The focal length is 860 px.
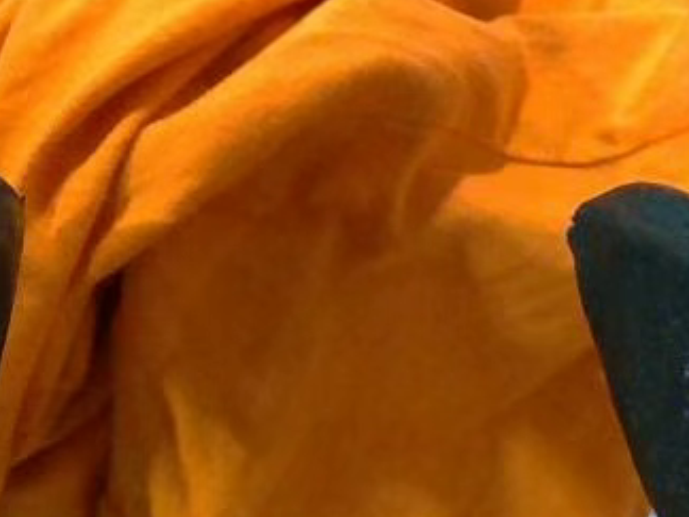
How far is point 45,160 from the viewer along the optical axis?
11.5 centimetres

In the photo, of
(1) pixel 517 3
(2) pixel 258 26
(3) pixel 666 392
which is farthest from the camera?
(1) pixel 517 3

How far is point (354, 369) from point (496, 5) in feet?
0.28

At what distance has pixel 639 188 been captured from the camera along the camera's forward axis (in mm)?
103

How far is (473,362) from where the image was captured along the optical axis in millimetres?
153

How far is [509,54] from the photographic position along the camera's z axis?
0.15 meters

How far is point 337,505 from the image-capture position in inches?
6.24

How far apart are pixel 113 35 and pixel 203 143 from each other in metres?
0.02

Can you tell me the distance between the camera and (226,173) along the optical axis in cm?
11.5

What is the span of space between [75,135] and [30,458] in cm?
6.4

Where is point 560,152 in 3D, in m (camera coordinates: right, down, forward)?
(0.037, -0.018, 0.153)

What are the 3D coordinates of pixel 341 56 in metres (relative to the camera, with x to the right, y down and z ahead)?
(-0.001, -0.028, 0.117)

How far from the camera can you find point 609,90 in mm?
160

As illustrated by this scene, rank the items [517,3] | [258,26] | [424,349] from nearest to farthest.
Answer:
[258,26], [424,349], [517,3]

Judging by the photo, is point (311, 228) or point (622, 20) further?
point (622, 20)

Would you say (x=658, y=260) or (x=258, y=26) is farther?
(x=258, y=26)

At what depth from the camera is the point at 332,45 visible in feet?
0.39

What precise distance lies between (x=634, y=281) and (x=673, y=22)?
9.1 cm

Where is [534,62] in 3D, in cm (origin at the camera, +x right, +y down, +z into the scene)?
(3.4, -3.6, 15.9)

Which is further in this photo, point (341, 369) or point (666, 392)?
point (341, 369)

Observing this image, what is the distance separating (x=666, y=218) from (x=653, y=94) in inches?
2.87

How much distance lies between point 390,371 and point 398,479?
22 mm

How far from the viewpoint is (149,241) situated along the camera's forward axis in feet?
0.39
